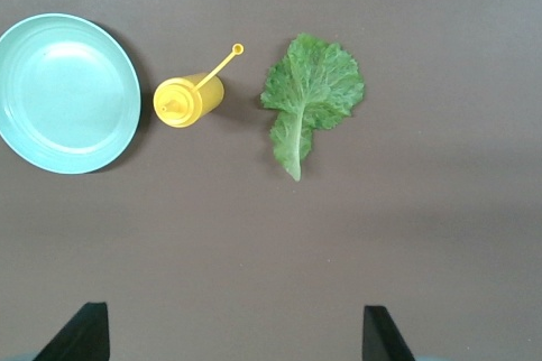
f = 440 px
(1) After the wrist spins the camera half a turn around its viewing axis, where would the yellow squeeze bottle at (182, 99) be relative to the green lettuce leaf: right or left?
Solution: right
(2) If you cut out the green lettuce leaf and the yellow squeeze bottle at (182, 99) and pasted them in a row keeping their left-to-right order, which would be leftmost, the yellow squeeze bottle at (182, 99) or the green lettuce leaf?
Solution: the yellow squeeze bottle
